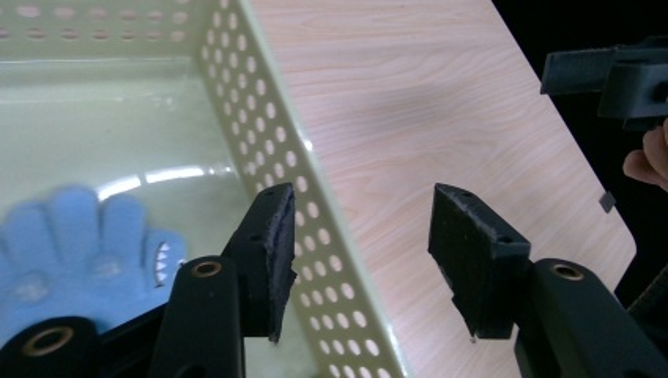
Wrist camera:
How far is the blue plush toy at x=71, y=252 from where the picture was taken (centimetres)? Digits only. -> 16.5
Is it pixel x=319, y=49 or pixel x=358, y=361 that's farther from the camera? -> pixel x=319, y=49
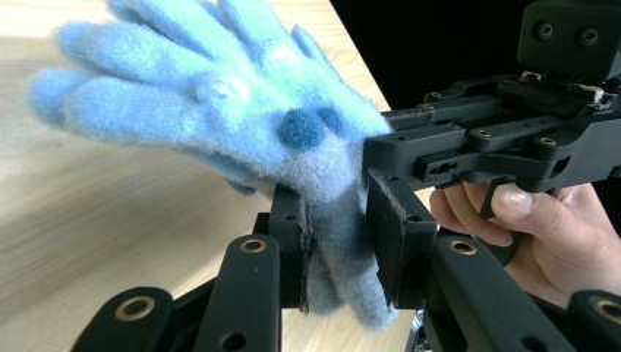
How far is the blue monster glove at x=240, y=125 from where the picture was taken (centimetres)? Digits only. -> 8.5
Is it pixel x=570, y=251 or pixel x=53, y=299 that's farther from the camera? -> pixel x=570, y=251
